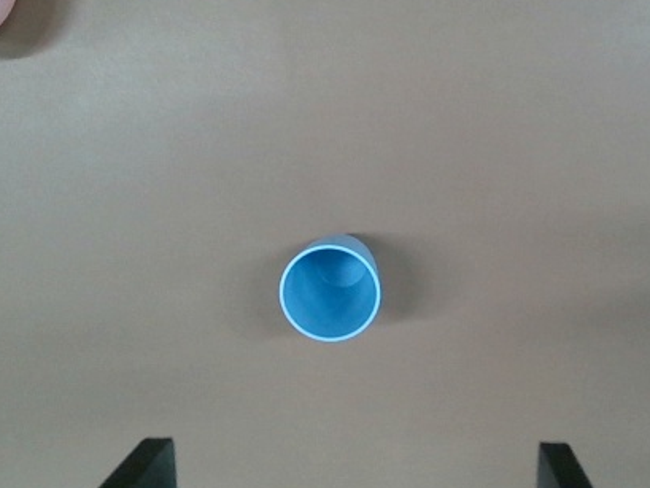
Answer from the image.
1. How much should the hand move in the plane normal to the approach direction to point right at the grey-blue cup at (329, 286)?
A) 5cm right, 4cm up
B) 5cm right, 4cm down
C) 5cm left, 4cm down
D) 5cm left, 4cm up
C
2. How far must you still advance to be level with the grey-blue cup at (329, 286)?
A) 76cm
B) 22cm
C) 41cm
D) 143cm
C
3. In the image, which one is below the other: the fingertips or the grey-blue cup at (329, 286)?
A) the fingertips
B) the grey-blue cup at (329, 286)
A
